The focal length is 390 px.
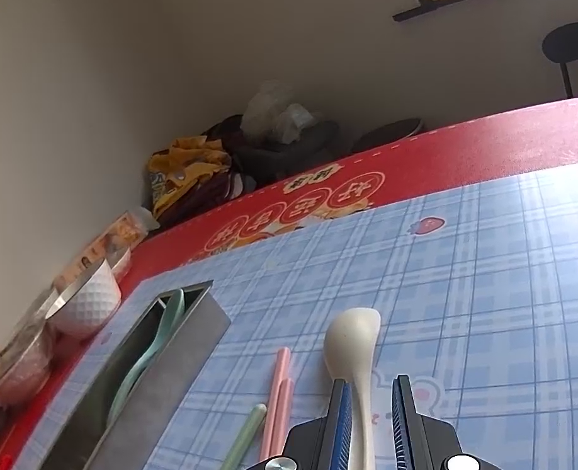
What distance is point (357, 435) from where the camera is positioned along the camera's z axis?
0.162m

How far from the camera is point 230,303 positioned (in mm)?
369

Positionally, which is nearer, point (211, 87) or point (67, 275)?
point (67, 275)

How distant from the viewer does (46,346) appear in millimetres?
532

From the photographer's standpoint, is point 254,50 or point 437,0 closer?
point 437,0

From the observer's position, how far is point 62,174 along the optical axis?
0.954 metres

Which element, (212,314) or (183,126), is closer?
(212,314)

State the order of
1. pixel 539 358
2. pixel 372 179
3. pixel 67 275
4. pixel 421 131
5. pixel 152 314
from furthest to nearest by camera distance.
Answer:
pixel 421 131
pixel 67 275
pixel 372 179
pixel 152 314
pixel 539 358

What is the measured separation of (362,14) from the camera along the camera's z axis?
107.8 cm

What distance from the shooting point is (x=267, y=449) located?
18.3cm

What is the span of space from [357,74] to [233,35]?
488mm

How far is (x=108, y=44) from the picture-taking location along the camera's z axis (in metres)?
1.132

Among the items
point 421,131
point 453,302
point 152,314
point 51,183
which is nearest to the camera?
point 453,302

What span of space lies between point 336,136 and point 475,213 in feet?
3.159

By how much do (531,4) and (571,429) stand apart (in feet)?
3.904

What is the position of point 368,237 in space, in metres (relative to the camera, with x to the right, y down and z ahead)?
(0.068, 0.001, 0.332)

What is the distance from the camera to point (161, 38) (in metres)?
1.329

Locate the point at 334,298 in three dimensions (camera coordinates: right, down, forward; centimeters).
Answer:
(3.3, 4.6, 27.8)

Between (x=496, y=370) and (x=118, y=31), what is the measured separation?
1.489 metres

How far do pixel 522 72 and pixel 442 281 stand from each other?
1.061 m

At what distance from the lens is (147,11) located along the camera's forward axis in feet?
4.207

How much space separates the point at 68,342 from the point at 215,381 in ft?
1.622

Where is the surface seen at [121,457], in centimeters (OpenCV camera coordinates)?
(-12.3, 14.2, 21.8)
